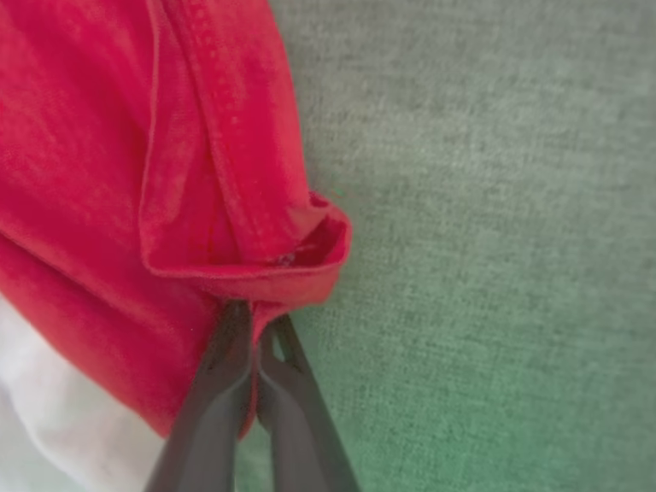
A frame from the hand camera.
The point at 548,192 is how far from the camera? 9 cm
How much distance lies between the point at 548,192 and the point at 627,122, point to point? 2 cm
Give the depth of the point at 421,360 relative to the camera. 9 cm
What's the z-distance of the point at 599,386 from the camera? 9 cm
